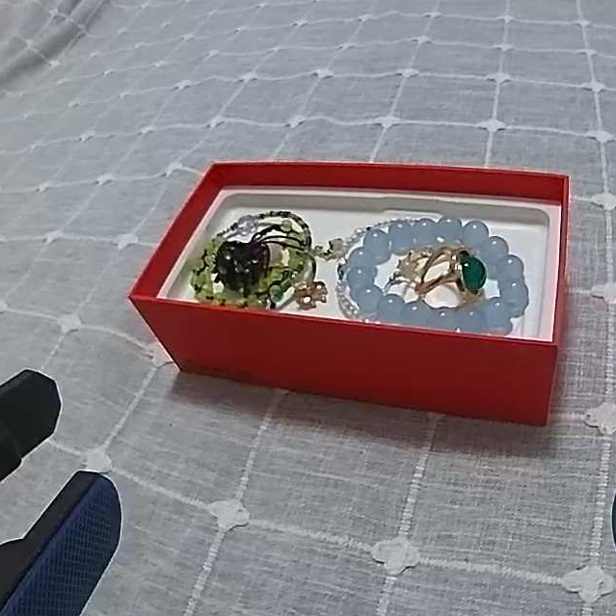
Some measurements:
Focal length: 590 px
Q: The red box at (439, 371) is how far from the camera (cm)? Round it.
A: The red box at (439, 371) sits about 22 centimeters away.
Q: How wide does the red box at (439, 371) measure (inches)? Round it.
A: Looks like 4 inches.
